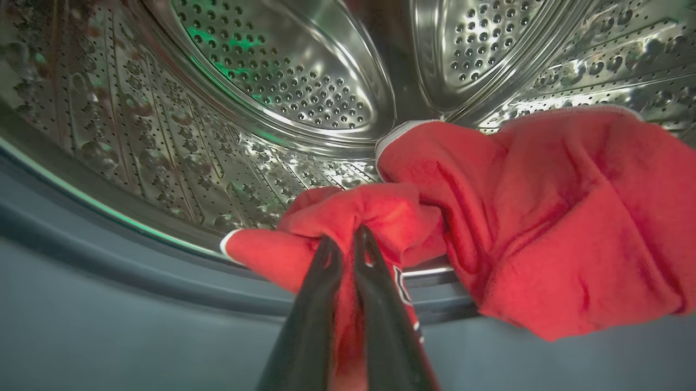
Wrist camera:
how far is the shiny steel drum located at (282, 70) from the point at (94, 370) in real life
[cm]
34.7 cm
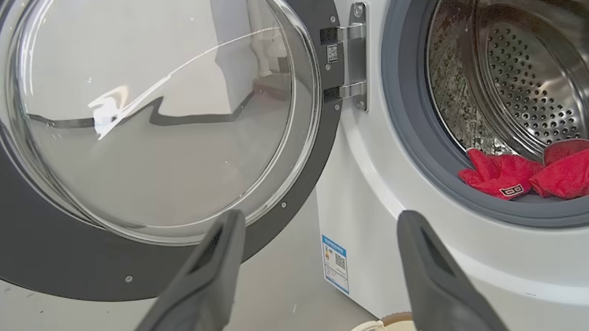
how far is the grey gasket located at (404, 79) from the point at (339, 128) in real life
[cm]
12.5 cm
